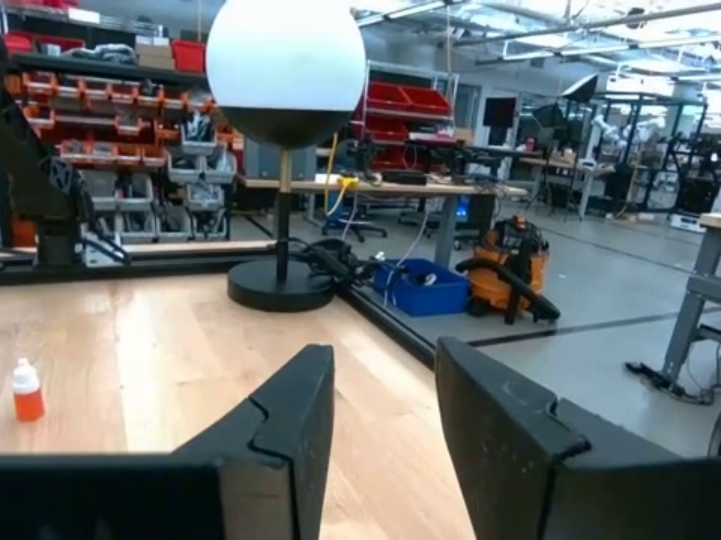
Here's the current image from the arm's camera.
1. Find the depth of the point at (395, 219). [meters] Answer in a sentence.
The camera is 4.76 meters from the point at (395, 219).
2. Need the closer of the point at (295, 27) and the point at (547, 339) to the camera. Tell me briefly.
Looks like the point at (295, 27).
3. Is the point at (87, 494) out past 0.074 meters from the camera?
no
